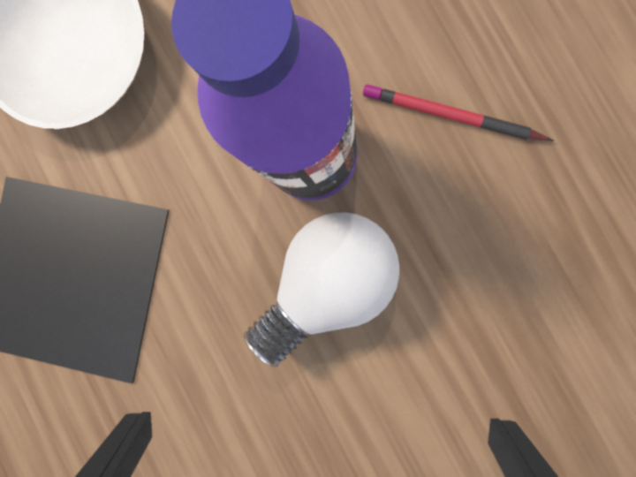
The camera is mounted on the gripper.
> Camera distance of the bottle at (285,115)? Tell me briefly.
Estimated at 14.9 cm.
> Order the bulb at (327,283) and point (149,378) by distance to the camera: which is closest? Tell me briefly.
the bulb at (327,283)
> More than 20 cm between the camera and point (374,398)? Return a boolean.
true
